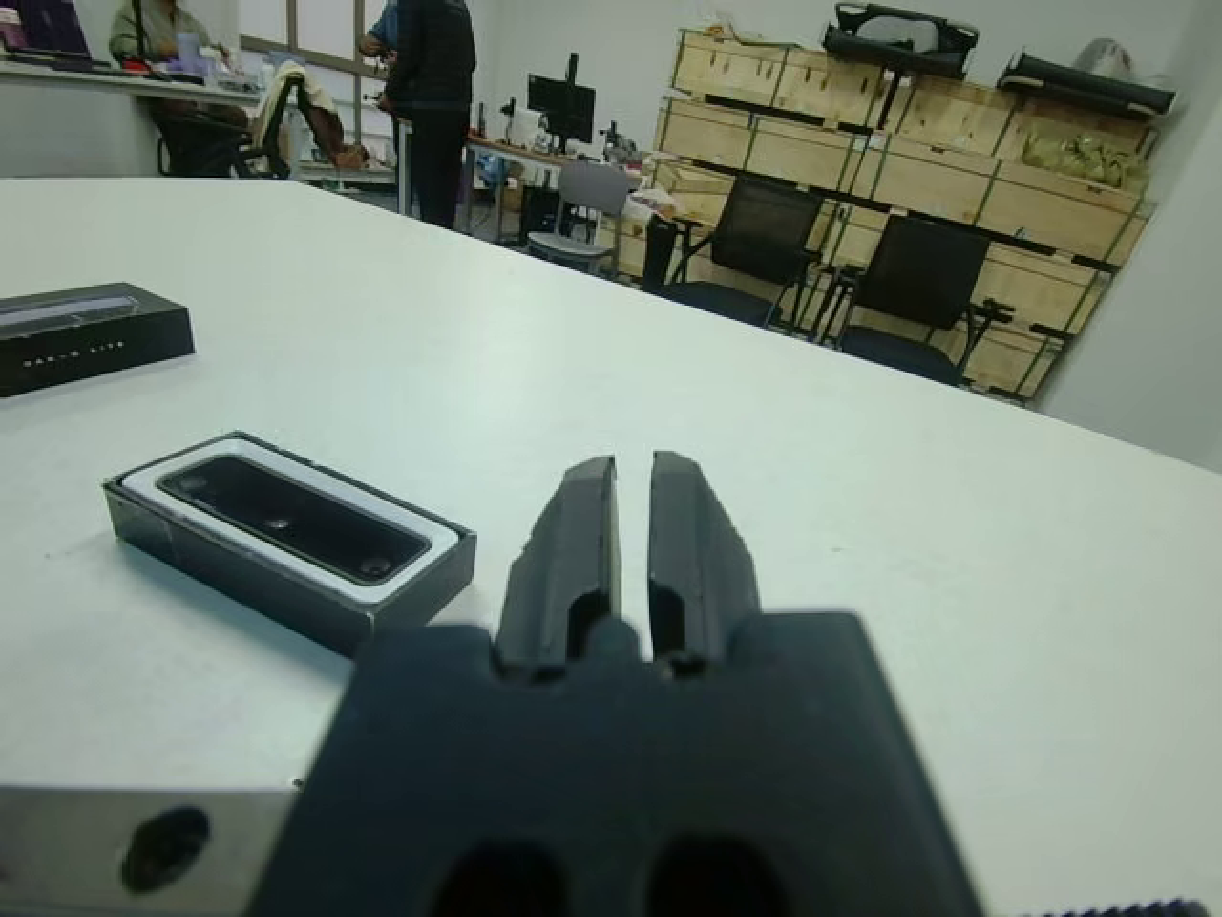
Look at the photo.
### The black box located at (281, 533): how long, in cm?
11 centimetres.

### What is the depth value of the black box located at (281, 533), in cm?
17 centimetres.

